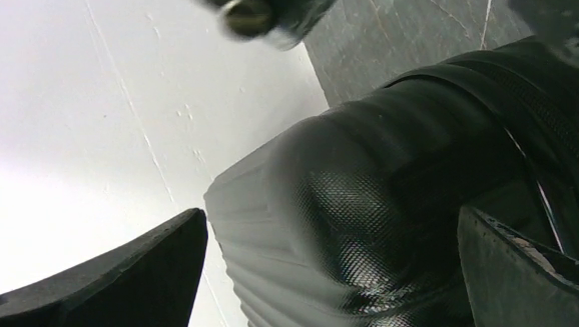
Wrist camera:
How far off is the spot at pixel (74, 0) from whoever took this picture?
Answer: roughly 54.3 cm
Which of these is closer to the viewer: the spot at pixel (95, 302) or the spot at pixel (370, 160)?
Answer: the spot at pixel (95, 302)
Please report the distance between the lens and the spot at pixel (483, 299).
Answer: roughly 11.6 cm
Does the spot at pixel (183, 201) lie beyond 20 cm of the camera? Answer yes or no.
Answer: yes
